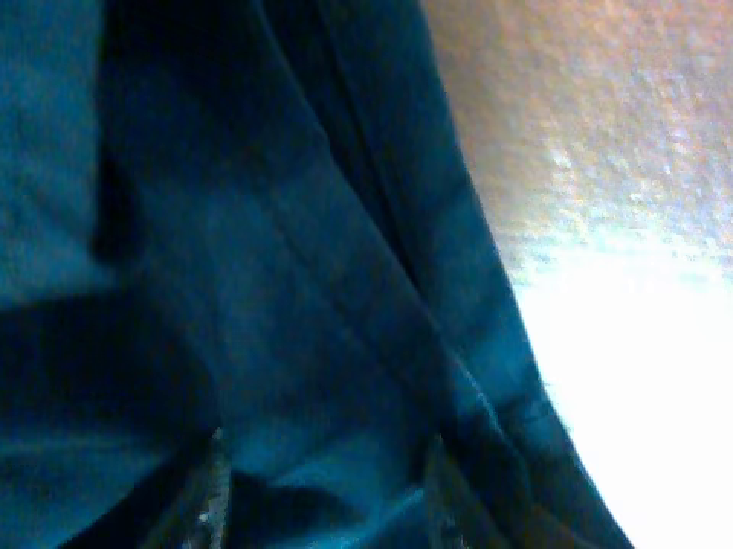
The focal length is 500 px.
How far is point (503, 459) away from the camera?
0.354 feet

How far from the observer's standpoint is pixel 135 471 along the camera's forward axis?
107mm

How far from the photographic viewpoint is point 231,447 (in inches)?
4.16

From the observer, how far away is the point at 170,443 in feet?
0.344

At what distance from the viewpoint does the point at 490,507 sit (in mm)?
65
